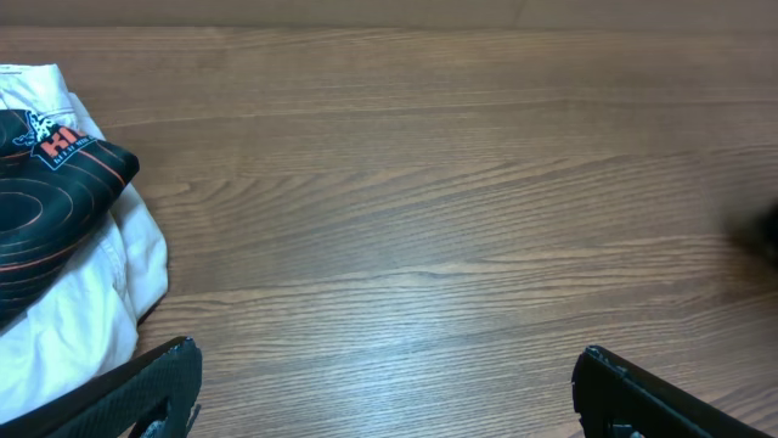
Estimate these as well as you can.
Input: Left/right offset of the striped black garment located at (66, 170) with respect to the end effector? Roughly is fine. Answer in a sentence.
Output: The left/right displacement of the striped black garment relative to the tool tip is 232 millimetres left.
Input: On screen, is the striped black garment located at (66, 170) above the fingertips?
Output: Yes.
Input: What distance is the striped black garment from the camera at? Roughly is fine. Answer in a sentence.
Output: In camera coordinates, the striped black garment has a depth of 280 millimetres.
